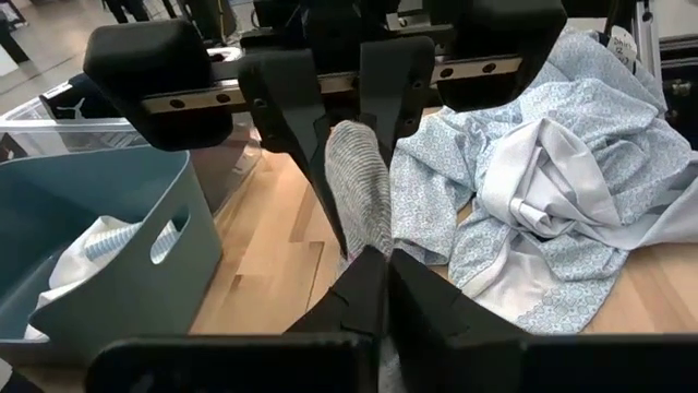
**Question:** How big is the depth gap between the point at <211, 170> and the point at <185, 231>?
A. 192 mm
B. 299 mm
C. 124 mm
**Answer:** C.

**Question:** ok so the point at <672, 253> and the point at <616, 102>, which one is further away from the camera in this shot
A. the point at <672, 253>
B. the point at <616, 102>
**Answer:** B.

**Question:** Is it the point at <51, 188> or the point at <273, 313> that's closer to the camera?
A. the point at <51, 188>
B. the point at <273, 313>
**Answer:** B.

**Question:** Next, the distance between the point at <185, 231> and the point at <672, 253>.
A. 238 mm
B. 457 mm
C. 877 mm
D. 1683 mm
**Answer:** B.

